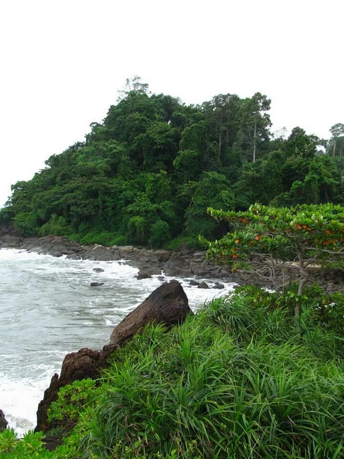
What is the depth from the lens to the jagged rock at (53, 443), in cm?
415.6
